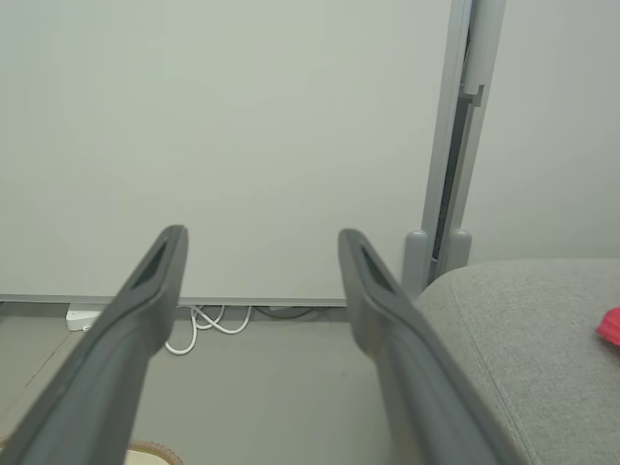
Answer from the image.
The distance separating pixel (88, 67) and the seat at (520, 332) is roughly 704 millimetres.
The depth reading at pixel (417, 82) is 628 millimetres.
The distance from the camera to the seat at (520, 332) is 353 millimetres.
